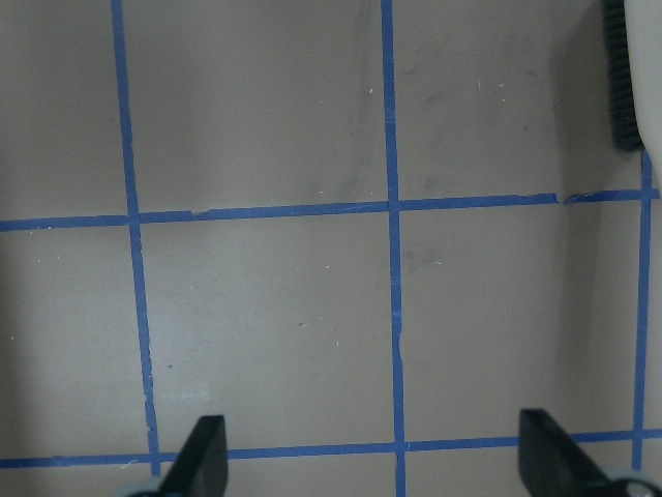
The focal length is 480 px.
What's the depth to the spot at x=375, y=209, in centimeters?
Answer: approx. 45.0 cm
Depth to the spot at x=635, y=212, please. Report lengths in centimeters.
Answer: approx. 45.2 cm
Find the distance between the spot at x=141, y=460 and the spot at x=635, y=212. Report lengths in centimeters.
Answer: approx. 53.6 cm
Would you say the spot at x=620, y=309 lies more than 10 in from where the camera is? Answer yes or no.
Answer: yes
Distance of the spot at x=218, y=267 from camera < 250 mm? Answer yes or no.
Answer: no
